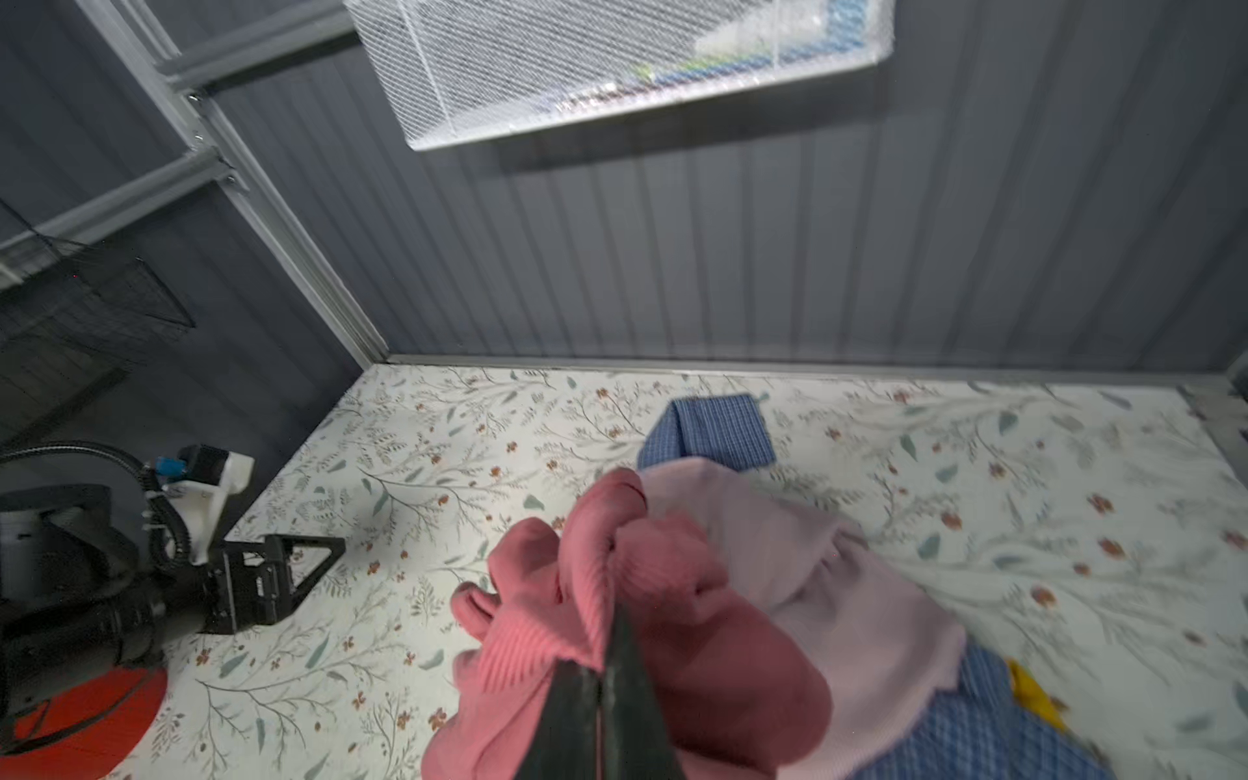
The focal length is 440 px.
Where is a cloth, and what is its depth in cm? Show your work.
Location: (717, 429)
Endpoints: (650, 432), (766, 432)
Size in the image = 766 − 650 = 116 px
True size ≈ 13.7 cm
Distance from the camera = focal length × true size ÷ size in the image = 440 × 13.7 ÷ 116 = 52.0 cm
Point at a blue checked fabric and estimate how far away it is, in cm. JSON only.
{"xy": [977, 738], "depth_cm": 21.0}
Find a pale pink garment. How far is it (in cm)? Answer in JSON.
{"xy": [886, 645], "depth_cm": 24.5}
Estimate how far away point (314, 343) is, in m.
0.79
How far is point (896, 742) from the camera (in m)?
0.21
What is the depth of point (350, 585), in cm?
52.4
